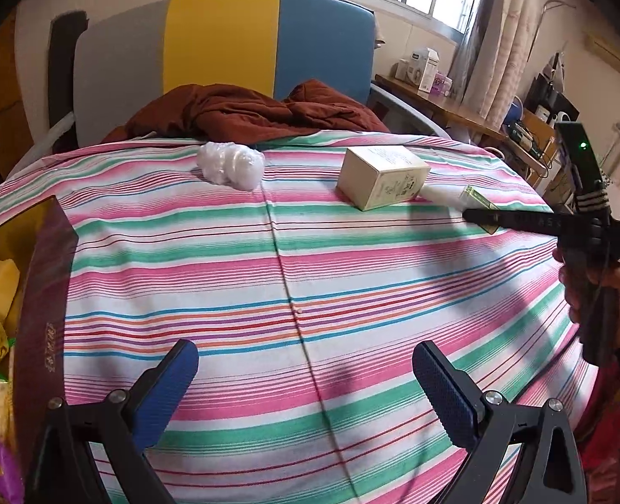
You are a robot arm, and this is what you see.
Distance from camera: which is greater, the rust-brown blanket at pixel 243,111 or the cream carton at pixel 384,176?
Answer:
Looks like the rust-brown blanket.
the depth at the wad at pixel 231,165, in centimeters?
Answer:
23.4cm from the camera.
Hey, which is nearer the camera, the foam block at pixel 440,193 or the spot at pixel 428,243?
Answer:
That's the spot at pixel 428,243.
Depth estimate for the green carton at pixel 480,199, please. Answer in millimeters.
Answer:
About 296mm.
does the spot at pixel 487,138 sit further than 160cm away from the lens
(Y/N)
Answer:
N.
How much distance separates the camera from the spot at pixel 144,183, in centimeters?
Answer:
23.8cm from the camera.
